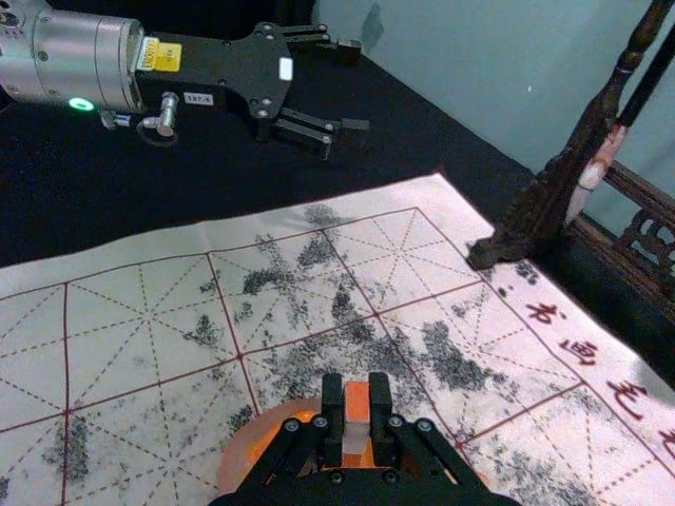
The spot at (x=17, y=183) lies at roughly 0.371 m from the camera.
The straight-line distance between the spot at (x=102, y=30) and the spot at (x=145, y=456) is 0.243 m.
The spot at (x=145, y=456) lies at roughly 0.217 m from the camera.
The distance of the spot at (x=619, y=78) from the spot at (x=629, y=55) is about 0.013 m.
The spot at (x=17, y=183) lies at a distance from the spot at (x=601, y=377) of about 0.493 m.
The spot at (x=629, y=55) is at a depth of 0.238 m.
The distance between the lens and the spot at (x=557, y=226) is 0.308 m.
